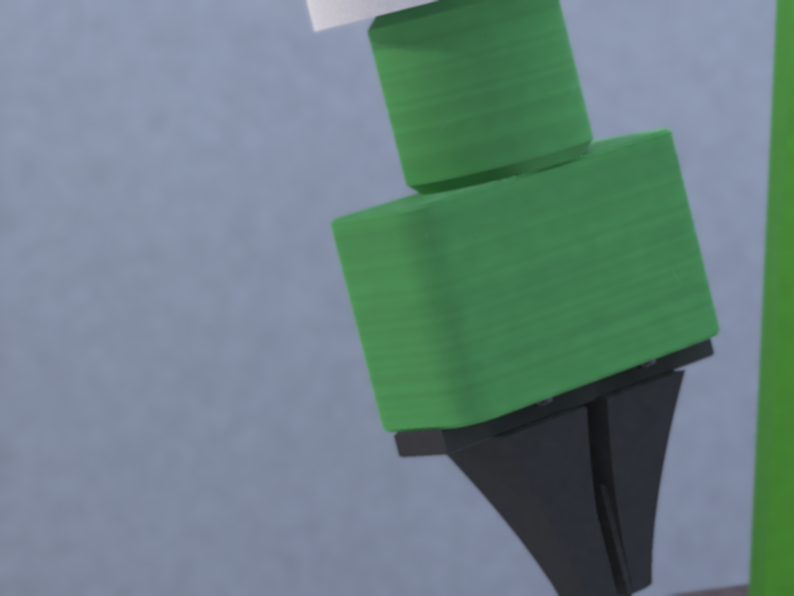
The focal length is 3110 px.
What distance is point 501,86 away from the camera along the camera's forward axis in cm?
72.5

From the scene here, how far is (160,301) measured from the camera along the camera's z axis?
4016 millimetres

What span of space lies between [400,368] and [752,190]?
3.918 metres

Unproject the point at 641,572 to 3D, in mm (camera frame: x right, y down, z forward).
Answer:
(60, 67, 759)

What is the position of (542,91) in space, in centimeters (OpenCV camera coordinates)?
(3.4, -4.8, 72.8)

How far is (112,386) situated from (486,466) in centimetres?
327.2

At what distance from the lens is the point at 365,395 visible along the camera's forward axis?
422.9cm

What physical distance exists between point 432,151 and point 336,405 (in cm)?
347.7

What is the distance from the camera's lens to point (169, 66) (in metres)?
3.980

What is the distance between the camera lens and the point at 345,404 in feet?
13.817

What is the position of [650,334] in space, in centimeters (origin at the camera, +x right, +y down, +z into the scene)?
(6.1, 0.9, 74.8)

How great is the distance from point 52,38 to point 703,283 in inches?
124.85

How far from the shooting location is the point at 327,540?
422.1 centimetres

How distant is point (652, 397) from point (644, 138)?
2.48 inches

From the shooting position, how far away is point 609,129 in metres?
4.428

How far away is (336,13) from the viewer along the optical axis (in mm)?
725

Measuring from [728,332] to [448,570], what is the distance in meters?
0.596

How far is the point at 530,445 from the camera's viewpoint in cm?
73.2
